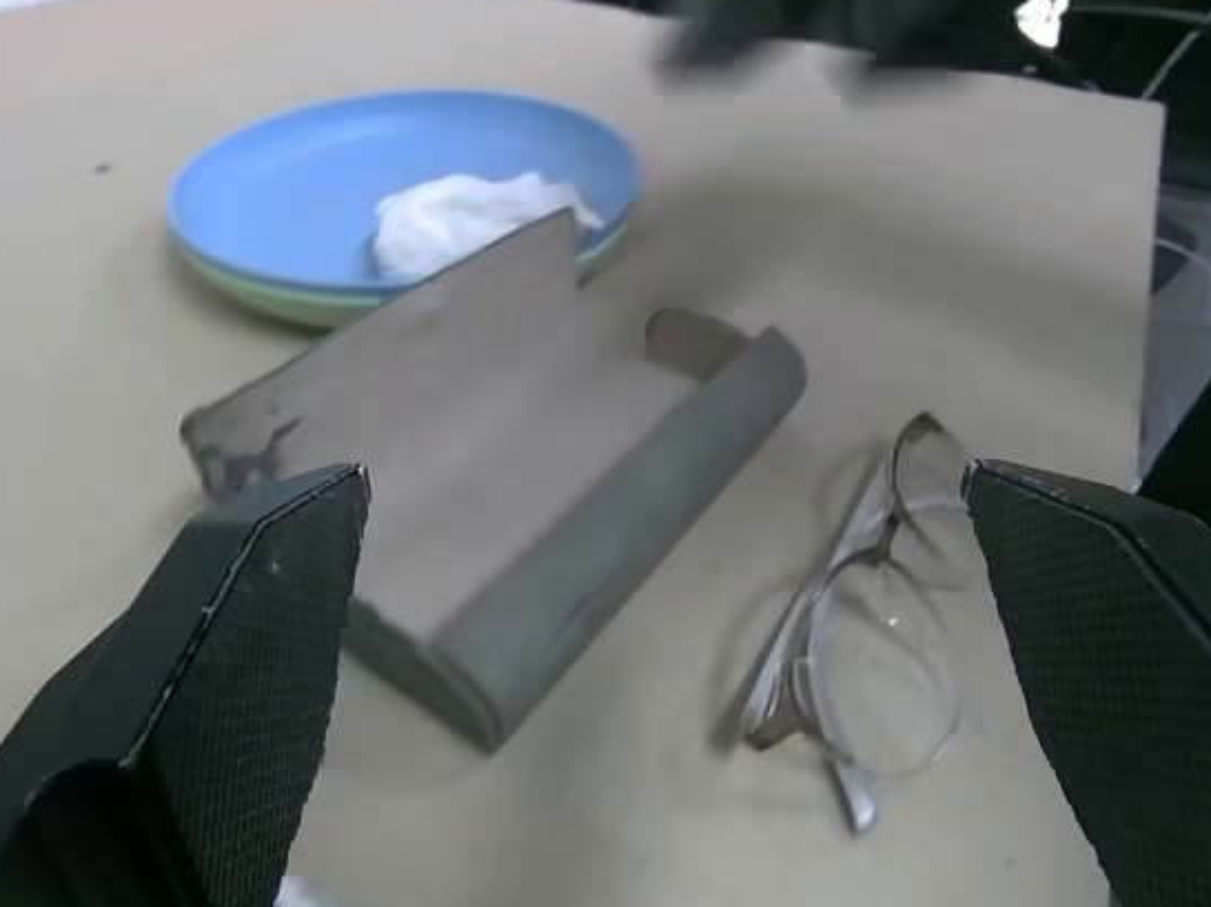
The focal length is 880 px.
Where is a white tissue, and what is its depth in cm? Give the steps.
Location: (442, 220)
Edges: (374, 245), (572, 187)
Apparent size = sqrt((572 - 374)**2 + (245 - 187)**2) = 206 px
Actual size ~ 7.4 cm
Distance from the camera = focal length * actual size / apparent size = 880 * 7.4 / 206 = 31.6 cm
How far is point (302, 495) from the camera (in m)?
0.08
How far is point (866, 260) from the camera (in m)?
0.37
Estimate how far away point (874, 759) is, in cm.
19.1
